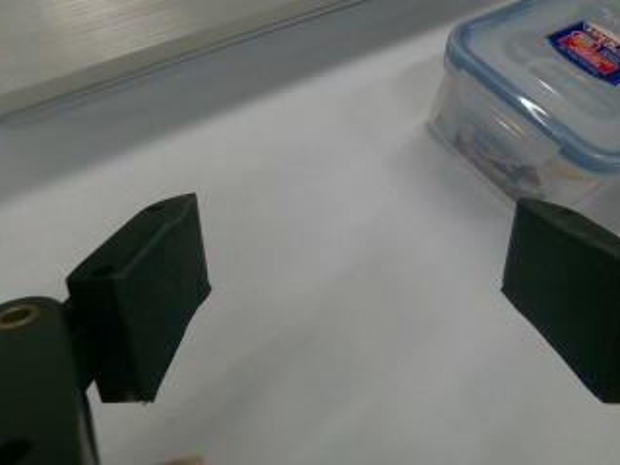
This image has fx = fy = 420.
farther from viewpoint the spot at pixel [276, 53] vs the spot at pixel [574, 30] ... the spot at pixel [276, 53]
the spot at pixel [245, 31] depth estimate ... 23.3 centimeters
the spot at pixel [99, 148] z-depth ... 18.9 centimeters
